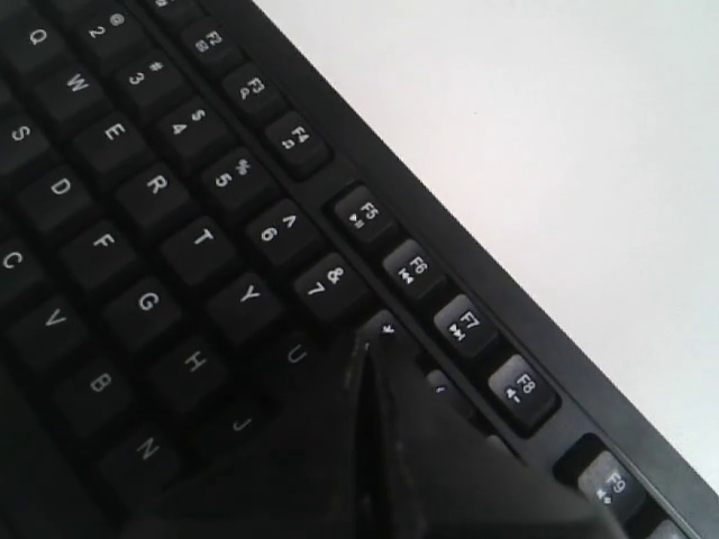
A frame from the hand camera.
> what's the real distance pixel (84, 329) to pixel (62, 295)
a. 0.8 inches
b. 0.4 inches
b
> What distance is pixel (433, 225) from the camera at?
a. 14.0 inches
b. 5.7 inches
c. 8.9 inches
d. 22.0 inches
b
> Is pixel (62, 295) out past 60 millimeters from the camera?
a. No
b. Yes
b
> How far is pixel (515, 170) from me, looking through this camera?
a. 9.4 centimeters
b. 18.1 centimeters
b
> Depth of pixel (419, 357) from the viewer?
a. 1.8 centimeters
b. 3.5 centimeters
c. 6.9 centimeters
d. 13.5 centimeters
d
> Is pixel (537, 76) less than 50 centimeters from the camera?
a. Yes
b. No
a
